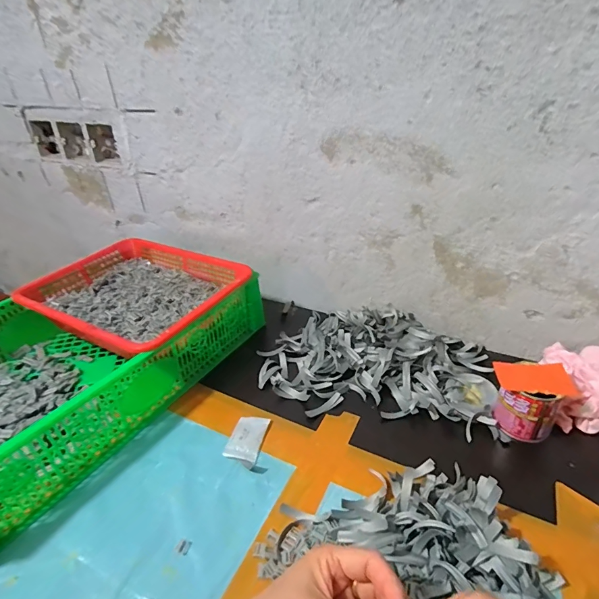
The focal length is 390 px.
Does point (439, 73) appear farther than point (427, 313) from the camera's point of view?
No

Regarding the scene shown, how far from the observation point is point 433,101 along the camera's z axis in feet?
1.603

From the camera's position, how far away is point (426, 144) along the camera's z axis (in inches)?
20.24

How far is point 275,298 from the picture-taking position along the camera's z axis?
750 mm

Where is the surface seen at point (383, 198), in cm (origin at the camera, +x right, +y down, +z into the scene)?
(12.3, -14.7, 57.5)

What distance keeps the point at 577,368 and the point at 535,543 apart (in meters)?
0.226

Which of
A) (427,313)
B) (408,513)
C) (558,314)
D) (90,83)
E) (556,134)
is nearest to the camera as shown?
(408,513)

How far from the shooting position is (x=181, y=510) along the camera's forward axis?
0.402m

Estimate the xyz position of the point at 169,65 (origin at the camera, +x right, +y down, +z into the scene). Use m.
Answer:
(-0.200, -0.361, 0.636)

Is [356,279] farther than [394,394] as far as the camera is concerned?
Yes

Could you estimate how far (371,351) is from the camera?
56.4 centimetres

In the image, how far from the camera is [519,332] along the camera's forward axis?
565 mm

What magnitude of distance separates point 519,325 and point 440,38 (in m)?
0.388

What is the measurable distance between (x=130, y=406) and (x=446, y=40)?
1.873 ft

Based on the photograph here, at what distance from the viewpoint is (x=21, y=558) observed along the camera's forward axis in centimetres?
37.1

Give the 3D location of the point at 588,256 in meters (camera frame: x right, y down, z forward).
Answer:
(0.367, -0.054, 0.483)

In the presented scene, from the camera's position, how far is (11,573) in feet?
1.183

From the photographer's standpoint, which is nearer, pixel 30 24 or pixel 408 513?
pixel 408 513

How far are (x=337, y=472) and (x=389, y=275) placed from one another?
0.320m

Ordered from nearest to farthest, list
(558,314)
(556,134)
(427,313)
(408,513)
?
(408,513)
(556,134)
(558,314)
(427,313)

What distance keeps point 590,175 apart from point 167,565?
0.603 meters

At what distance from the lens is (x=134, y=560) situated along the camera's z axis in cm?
36.5

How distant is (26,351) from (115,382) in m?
0.258
